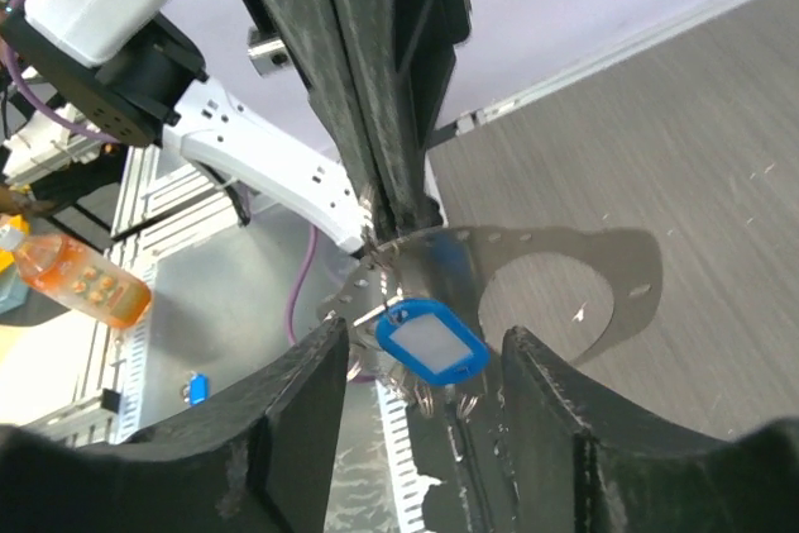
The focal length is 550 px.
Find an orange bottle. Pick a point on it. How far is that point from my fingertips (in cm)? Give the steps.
Where the fingertips would meet: pixel (422, 335), depth ≈ 14.9 cm
Orange bottle: pixel (66, 269), depth ≈ 69.5 cm
Forward = object depth - fingertip depth = 69.5 - 14.9 = 54.6 cm
Right of the fingertips ≈ -46.8 cm
Down from the fingertips ≈ -1.8 cm
Total distance = sqrt(forward^2 + right^2 + down^2) = sqrt(54.6^2 + (-46.8)^2 + (-1.8)^2) = 71.9 cm
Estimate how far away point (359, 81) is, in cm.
13.5
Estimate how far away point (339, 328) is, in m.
0.139
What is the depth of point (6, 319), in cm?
235.6
